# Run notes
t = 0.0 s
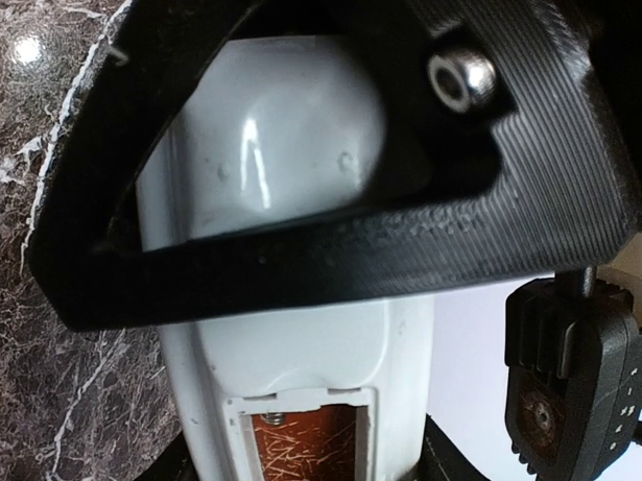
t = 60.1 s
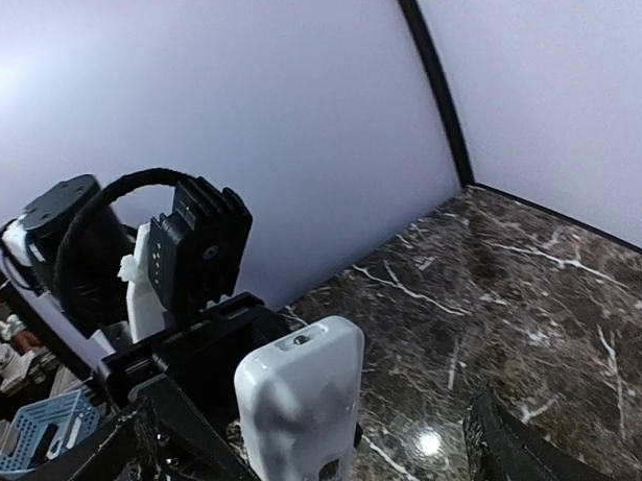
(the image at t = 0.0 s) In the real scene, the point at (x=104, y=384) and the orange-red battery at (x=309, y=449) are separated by 30 centimetres, point to point.
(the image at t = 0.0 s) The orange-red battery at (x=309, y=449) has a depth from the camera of 6 centimetres.
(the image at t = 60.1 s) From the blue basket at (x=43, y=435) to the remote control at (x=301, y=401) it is 97 centimetres.
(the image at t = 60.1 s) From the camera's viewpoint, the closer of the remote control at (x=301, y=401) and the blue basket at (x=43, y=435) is the remote control.
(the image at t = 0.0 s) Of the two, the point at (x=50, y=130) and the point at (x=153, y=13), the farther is the point at (x=50, y=130).
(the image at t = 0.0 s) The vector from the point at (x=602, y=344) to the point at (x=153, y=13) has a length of 8 centimetres.
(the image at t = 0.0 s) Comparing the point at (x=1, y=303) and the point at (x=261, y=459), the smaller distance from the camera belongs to the point at (x=261, y=459).
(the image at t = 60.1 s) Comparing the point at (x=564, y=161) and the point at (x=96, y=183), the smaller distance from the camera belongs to the point at (x=96, y=183).
